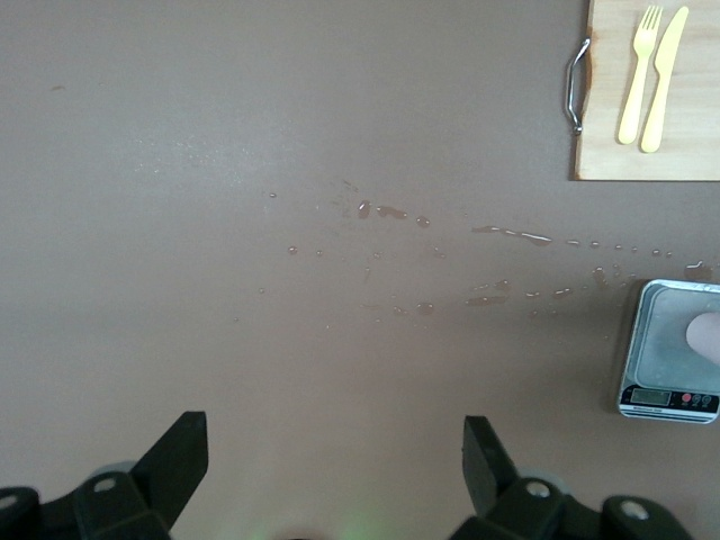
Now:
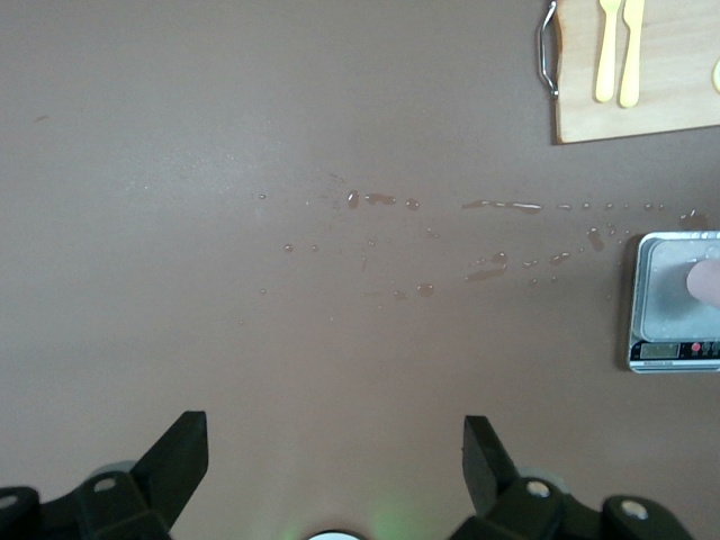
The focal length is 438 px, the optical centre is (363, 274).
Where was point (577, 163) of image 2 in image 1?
[591, 201]
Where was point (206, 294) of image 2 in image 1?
[203, 286]
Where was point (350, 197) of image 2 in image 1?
[361, 206]
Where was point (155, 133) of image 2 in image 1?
[172, 118]
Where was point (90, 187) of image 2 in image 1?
[98, 164]
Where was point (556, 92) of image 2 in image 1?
[579, 128]
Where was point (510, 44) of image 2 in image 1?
[539, 75]
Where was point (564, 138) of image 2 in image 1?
[581, 175]
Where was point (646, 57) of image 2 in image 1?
[672, 105]
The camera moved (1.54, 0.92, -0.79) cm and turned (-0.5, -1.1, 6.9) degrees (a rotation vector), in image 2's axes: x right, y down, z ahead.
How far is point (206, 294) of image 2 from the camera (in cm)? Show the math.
In image 1: (203, 286)
Lens distortion: small
Corrected for the turn = (203, 286) rotated by (0.5, 1.1, -6.9) degrees = (215, 301)
Shift in x = 215 − 206 = 9 px, too small to triangulate
Estimated depth ≈ 63.6 cm
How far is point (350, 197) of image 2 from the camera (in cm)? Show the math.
In image 1: (361, 206)
Lens distortion: small
Corrected for the turn = (361, 206) rotated by (0.5, 1.1, -6.9) degrees = (361, 202)
Shift in x = 361 − 350 = 11 px
Pixels from centre = 361 − 363 = -2 px
Depth = (focal length × move right − pixels from centre × move ahead) / shift = (438 × 1.54 − (-2) × (-0.79)) / 11 = (674.52 − 1.58) / 11 = 672.94 / 11 = 61.2 cm
